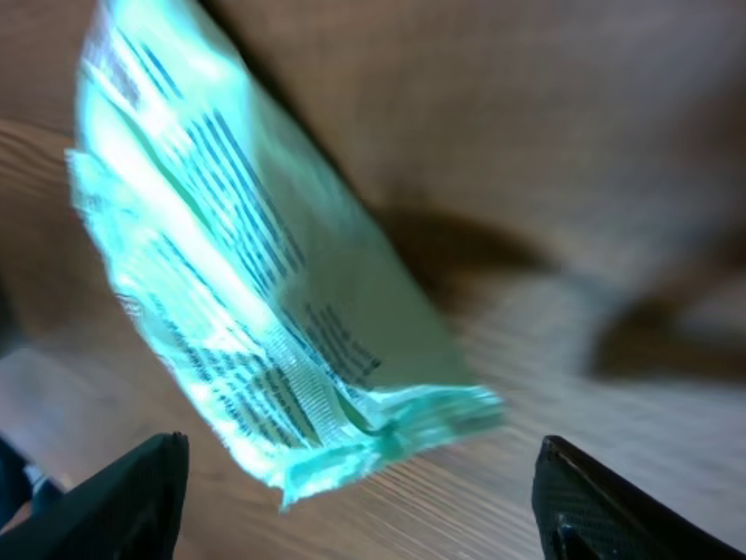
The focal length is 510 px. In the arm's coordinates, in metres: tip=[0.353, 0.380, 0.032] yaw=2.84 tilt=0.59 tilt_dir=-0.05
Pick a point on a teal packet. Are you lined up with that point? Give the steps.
Teal packet: at (277, 305)
Where the gripper would land: (417, 385)
Error right in the picture ≈ -0.027 m
Error up in the picture ≈ 0.019 m
Picture right, in the arm's axes = (cos(yaw), sin(yaw)) = (cos(2.84), sin(2.84)) = (-0.955, 0.297)
Picture up, in the arm's axes = (-sin(yaw), cos(yaw)) = (-0.297, -0.955)
Move = error right · picture right + error up · picture up = -0.027 · (-0.955, 0.297) + 0.019 · (-0.297, -0.955) = (0.020, -0.026) m
Goal = tip + move = (0.353, 0.380) + (0.020, -0.026) = (0.373, 0.354) m
Distance to move = √(0.020² + (-0.026)²) = 0.033 m
Lined up (within 0.02 m)? 0.033 ≥ 0.02, so no
